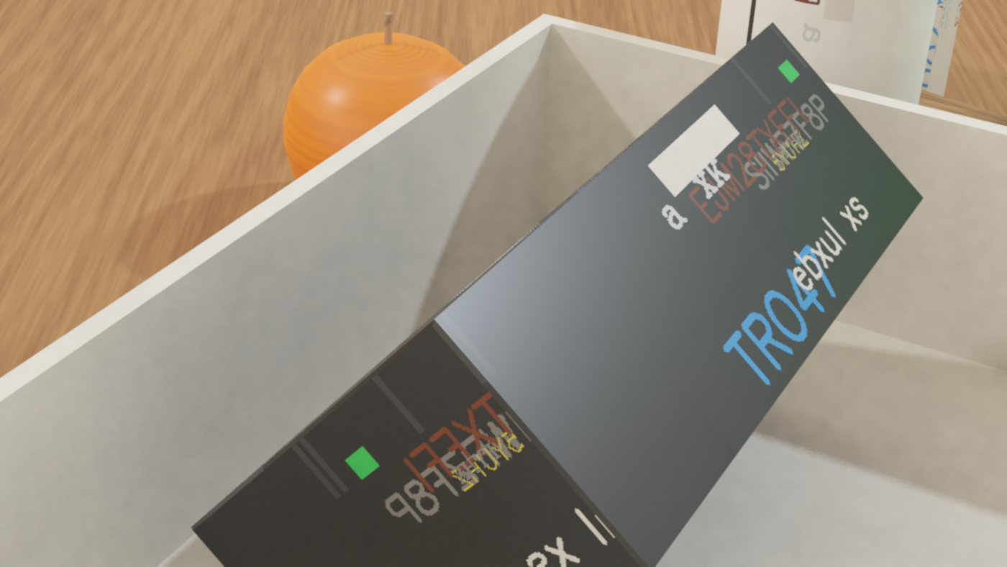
Question: How far off is the spot at pixel [32, 463] from the box near [597, 350]? Tell me briefly.
Answer: Looks like 5 inches.

Question: How far off is the spot at pixel [585, 517] from the spot at pixel [198, 458]? Tell me briefly.
Answer: Looks like 5 inches.

Question: How far off is the spot at pixel [600, 117] from the spot at pixel [160, 190]? Tell me briefly.
Answer: Looks like 6 inches.

Question: How far off is the spot at pixel [139, 61] from the spot at pixel [380, 162]? Tell me briefly.
Answer: Looks like 10 inches.

Question: The spot at pixel [600, 117]: how much farther than the box near [597, 350]? Tell me briefly.
Answer: Approximately 8 inches.

